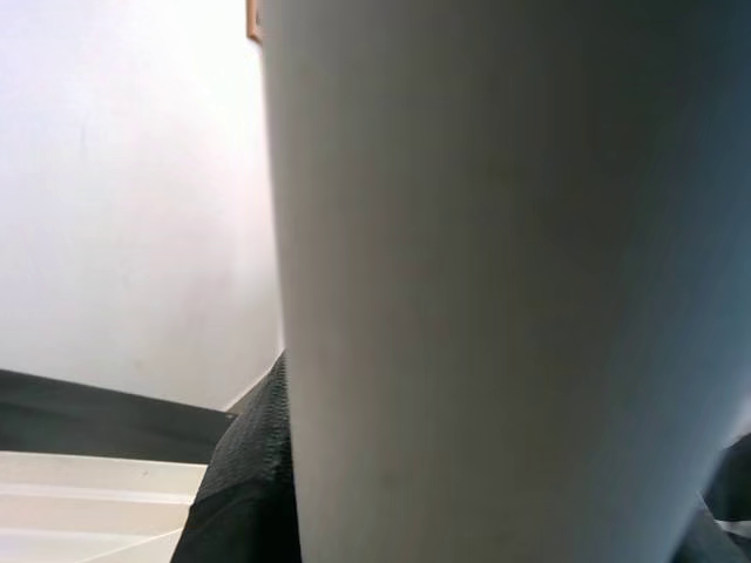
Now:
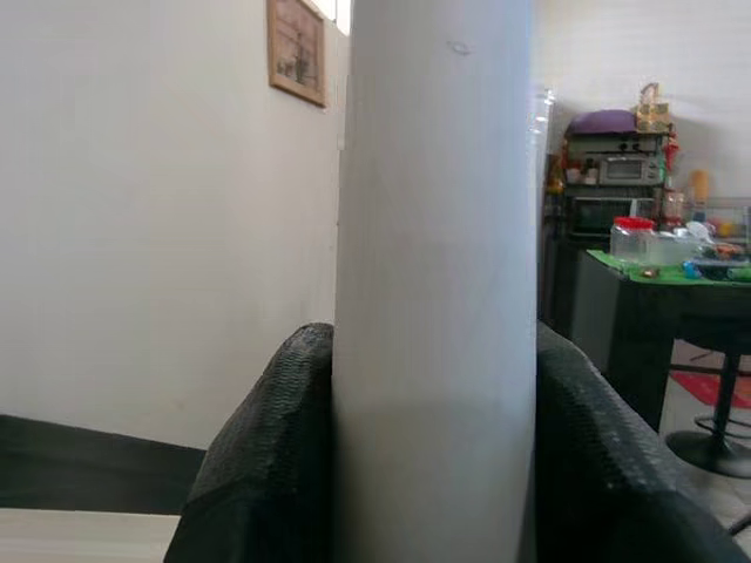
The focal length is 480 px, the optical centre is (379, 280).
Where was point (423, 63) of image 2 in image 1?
out of view
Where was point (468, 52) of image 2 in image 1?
out of view
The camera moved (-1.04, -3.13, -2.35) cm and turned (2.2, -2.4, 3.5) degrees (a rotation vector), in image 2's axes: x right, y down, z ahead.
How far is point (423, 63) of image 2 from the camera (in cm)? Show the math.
Same point in image 1: out of view, so can't triangulate
Estimated depth ≈ 6.7 cm
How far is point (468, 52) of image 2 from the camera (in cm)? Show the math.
Same point in image 1: out of view, so can't triangulate
Estimated depth ≈ 6.6 cm
